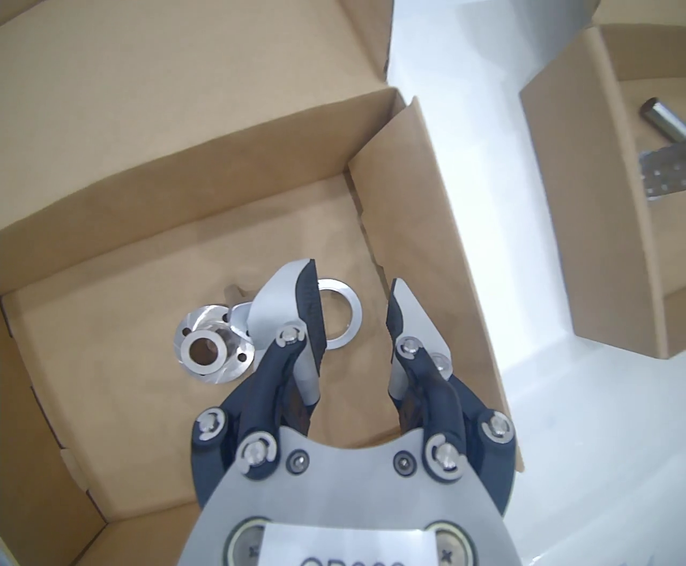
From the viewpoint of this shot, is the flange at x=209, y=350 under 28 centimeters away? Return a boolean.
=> True
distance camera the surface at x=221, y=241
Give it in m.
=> 0.185 meters.
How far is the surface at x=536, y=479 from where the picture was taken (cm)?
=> 21.7 centimeters.
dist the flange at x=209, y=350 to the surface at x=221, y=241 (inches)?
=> 3.1 inches.
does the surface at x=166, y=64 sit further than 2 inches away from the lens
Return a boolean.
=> True
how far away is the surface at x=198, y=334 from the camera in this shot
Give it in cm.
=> 17.3 centimeters.
